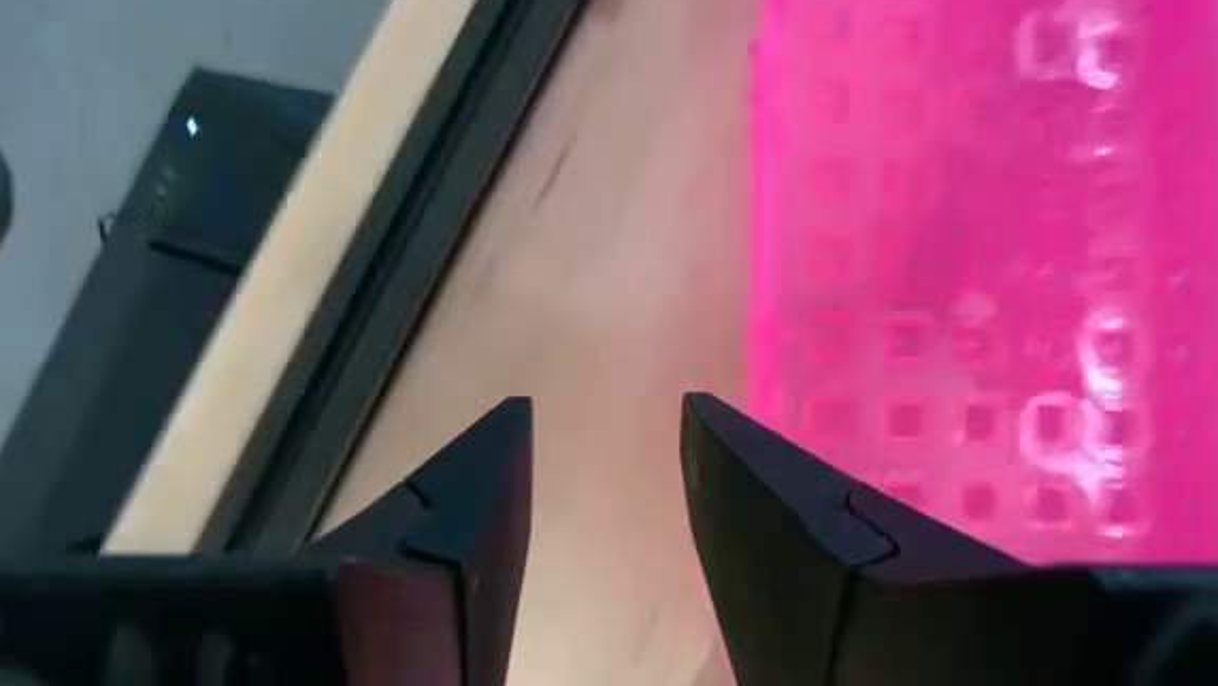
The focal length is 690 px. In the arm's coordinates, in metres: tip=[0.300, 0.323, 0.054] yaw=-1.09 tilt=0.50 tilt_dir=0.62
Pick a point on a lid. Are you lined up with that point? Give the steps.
Lid: at (969, 239)
Going straight down, the gripper lands at: (609, 422)
Gap right in the image ≈ 0.083 m
Gap up in the image ≈ 0.041 m
Image right, in the arm's axes = (cos(yaw), sin(yaw)) = (cos(-1.09), sin(-1.09)) = (0.462, -0.887)
Image up, in the arm's axes = (-sin(yaw), cos(yaw)) = (0.887, 0.462)
Move = gap right × image right + gap up × image up = 0.083 × (0.462, -0.887) + 0.041 × (0.887, 0.462) = (0.075, -0.055) m
Goal = tip + move = (0.300, 0.323) + (0.075, -0.055) = (0.375, 0.268) m
Length of the move = √(0.075² + (-0.055)²) = 0.093 m
Lined up (within 0.02 m)? 0.093 ≥ 0.02, so no
